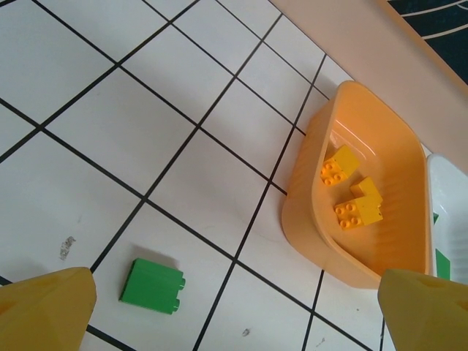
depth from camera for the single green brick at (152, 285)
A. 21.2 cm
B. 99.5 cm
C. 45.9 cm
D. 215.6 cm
A
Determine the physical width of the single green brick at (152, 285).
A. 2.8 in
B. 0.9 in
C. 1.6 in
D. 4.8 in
C
